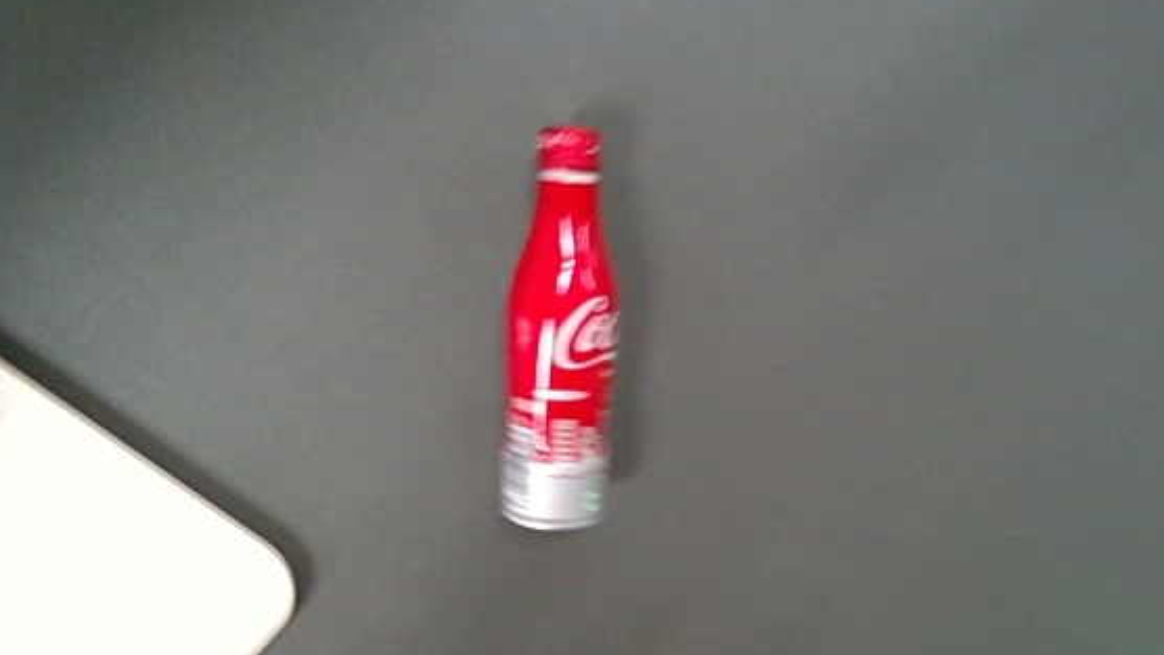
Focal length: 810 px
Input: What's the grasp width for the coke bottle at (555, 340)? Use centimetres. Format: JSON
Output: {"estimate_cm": 5.0}
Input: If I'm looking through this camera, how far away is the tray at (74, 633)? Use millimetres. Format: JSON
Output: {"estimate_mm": 436}
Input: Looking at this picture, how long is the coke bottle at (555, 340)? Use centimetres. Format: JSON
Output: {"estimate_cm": 18.2}
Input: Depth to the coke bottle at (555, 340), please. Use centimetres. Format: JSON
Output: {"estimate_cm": 35.7}
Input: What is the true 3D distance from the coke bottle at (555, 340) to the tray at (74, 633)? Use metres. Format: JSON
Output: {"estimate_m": 0.319}
